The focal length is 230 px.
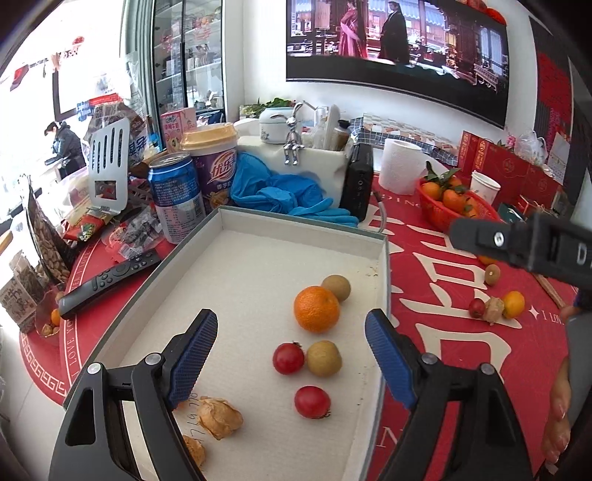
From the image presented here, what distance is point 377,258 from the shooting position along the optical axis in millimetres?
245

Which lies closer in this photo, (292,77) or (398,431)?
(398,431)

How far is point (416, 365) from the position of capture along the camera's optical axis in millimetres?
66

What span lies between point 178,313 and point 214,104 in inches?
81.45

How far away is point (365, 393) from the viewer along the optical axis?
13.7 cm

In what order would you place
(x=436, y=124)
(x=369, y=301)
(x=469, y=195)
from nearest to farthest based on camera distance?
(x=369, y=301), (x=469, y=195), (x=436, y=124)

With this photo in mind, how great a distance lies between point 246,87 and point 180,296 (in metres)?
2.142

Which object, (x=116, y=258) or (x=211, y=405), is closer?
(x=211, y=405)

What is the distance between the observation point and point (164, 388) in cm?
5.7

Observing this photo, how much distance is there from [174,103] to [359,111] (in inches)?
71.85

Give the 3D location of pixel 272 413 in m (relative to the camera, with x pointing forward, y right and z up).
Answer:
(0.129, -0.013, -0.111)

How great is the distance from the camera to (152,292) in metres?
0.184

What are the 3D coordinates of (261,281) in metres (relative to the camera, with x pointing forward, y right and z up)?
(0.226, -0.029, -0.029)

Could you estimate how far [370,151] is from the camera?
333 mm

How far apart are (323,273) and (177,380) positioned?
0.617 feet

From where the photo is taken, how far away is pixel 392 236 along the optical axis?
295mm

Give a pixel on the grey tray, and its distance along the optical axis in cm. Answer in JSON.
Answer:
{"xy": [259, 226], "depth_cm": 27.3}

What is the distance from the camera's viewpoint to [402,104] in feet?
4.392
